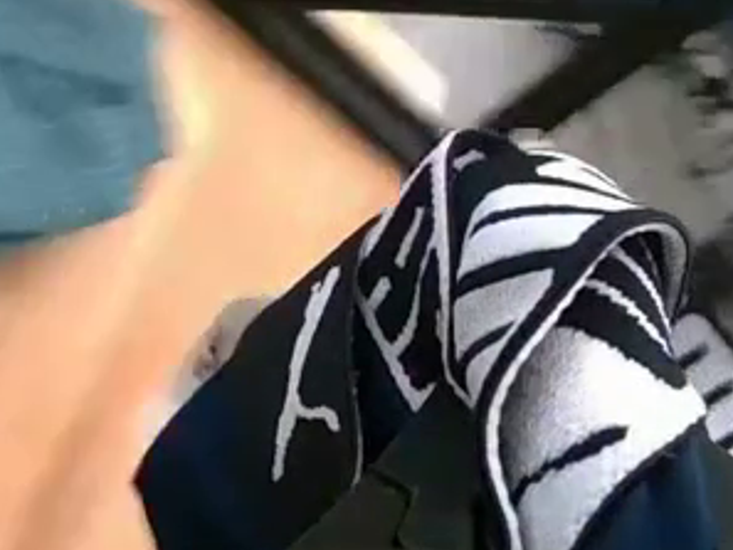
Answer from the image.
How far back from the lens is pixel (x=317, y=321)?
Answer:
0.129 meters
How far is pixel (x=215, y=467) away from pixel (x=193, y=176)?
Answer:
0.386 meters
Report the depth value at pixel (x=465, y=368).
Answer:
0.092 meters
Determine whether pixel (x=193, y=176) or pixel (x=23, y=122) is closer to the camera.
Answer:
pixel (x=23, y=122)
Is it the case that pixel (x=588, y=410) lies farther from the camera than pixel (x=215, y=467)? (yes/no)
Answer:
no
